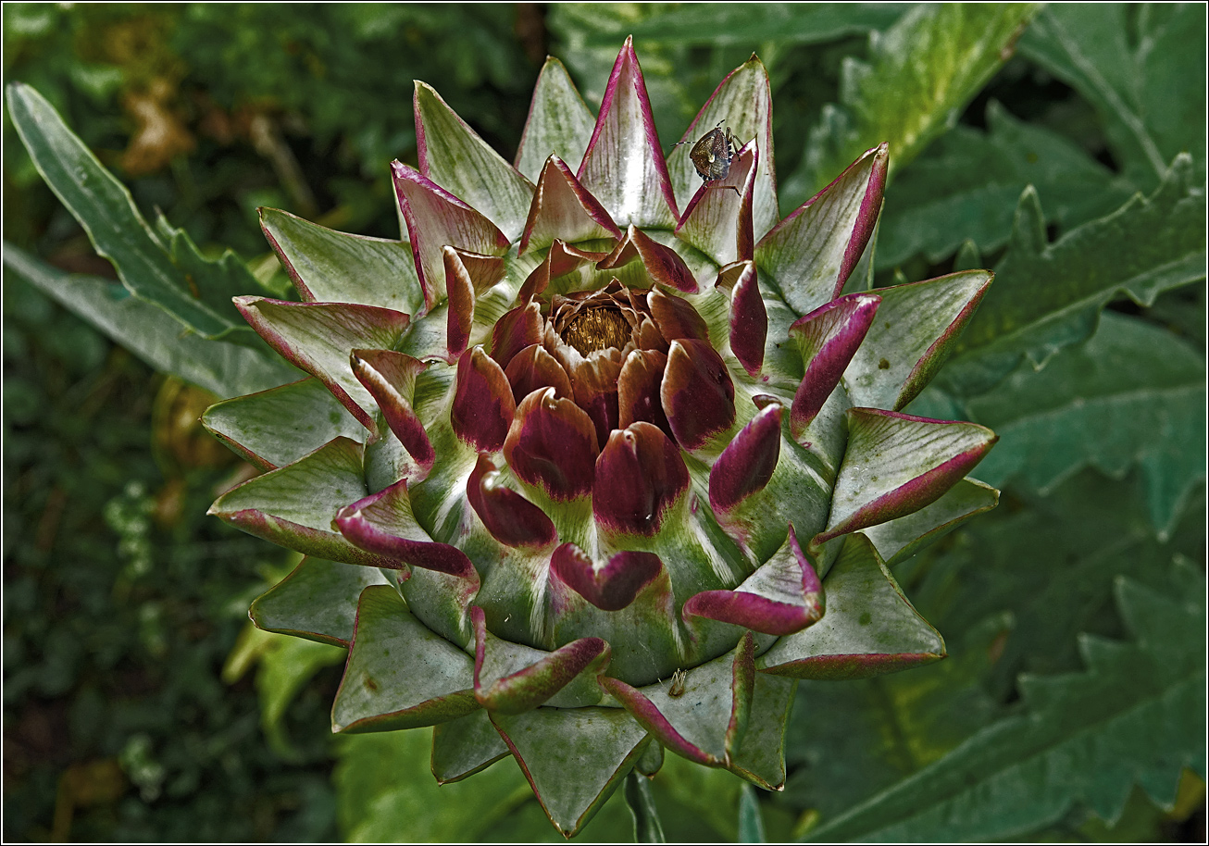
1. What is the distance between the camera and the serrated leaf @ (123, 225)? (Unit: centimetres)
35.1 centimetres
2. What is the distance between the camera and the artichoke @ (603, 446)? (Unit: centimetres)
27.6 centimetres
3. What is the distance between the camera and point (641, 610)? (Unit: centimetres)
27.7 centimetres
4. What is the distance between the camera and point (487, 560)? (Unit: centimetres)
28.3 centimetres
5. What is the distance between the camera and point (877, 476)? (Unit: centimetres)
27.9 centimetres
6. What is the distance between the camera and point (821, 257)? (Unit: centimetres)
29.5 centimetres
